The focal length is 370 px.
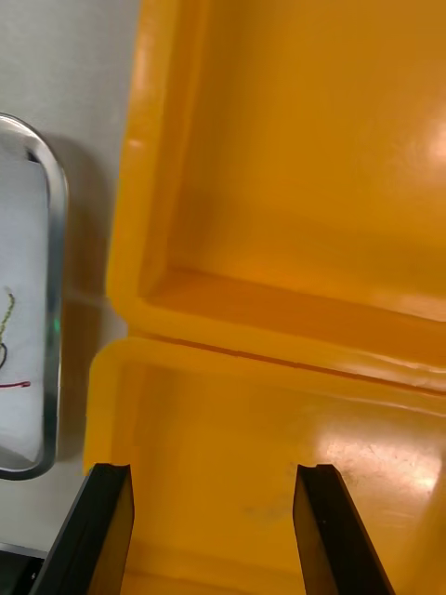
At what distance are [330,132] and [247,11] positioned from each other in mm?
78

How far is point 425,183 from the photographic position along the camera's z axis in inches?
8.64

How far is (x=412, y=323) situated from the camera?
236mm

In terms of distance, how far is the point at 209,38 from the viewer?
0.200 metres

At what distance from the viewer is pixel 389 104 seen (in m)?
0.206

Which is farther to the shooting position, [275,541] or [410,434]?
[275,541]

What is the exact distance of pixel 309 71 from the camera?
20.3cm

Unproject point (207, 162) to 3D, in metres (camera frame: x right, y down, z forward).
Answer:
(-0.005, -0.082, 0.222)

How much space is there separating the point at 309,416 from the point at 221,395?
0.229 feet

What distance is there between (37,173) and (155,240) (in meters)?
0.088

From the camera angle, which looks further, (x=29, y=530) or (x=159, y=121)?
(x=29, y=530)

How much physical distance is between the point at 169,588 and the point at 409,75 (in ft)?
1.488

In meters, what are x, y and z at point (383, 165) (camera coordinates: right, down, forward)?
(0.100, -0.079, 0.217)

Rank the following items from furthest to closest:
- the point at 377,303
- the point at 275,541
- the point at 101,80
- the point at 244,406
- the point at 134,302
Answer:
the point at 275,541 > the point at 244,406 > the point at 377,303 > the point at 101,80 > the point at 134,302

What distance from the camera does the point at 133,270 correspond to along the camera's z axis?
0.181 metres

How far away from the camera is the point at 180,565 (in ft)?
1.130

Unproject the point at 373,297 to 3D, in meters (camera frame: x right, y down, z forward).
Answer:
(0.106, 0.000, 0.245)

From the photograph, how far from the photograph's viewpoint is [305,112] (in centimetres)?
21.0

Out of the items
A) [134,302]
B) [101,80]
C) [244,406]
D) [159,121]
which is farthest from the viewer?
[244,406]

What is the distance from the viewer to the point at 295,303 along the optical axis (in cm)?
23.2

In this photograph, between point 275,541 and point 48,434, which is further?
point 275,541

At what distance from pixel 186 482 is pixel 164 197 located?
0.770 ft

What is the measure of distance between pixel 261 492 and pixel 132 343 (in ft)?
0.655
